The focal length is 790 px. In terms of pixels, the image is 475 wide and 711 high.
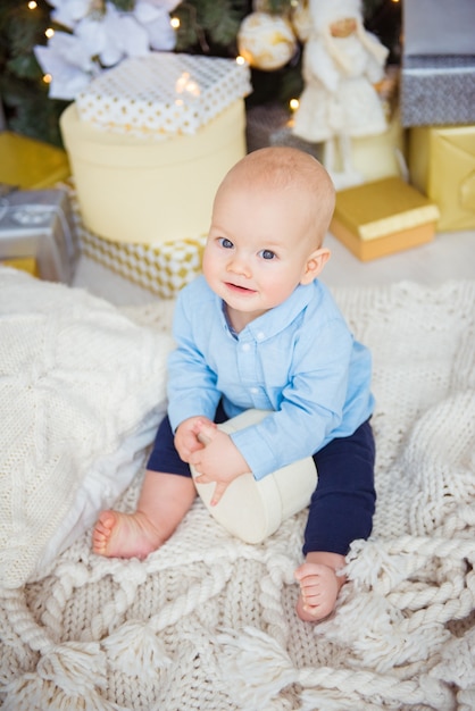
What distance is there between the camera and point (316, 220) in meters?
0.91

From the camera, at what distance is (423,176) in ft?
5.81

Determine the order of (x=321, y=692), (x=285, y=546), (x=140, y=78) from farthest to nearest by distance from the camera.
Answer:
(x=140, y=78) > (x=285, y=546) > (x=321, y=692)

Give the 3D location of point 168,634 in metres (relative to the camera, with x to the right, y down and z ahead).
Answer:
(-0.08, 0.32, 0.90)

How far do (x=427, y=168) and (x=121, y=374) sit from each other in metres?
0.97

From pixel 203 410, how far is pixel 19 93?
4.30ft

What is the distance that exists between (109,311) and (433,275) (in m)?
0.79

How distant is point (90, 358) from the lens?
41.8 inches

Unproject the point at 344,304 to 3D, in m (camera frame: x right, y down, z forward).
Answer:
(0.19, -0.09, 1.43)

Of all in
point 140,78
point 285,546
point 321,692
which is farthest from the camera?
point 140,78

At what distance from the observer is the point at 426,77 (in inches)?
63.7

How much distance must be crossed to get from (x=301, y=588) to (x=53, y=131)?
148 centimetres

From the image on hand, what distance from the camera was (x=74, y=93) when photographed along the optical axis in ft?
5.42

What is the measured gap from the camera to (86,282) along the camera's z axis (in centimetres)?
173

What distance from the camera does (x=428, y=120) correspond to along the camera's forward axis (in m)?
1.64

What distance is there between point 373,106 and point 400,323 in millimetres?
613

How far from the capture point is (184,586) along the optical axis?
0.96 metres

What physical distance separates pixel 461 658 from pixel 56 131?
64.6 inches

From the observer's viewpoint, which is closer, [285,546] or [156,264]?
[285,546]

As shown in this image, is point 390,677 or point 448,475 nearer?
point 390,677

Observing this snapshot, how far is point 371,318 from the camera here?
1.38 meters

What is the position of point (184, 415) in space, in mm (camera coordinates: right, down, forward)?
(-70, 79, 1050)
